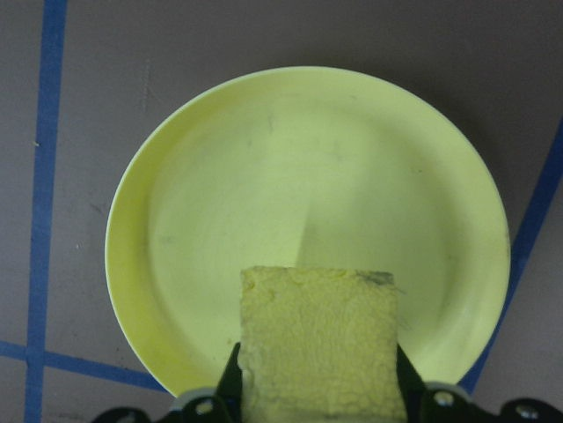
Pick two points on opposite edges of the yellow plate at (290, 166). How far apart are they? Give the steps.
True size ≈ 18.0 cm
Edges: (106, 236), (505, 218)
Size in pixels = √((505 − 106)² + (236 − 218)²) = 399 px
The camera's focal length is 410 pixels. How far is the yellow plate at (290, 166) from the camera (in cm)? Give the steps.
Distance from the camera = focal length × true size ÷ size in pixels = 410 × 18.0 ÷ 399 = 18.5 cm
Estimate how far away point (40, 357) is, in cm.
23.0
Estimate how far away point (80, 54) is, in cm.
18.5
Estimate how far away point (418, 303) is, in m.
0.210
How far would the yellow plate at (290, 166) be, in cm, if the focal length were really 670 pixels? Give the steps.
Distance from the camera = focal length × true size ÷ size in pixels = 670 × 18.0 ÷ 399 = 30.2 cm
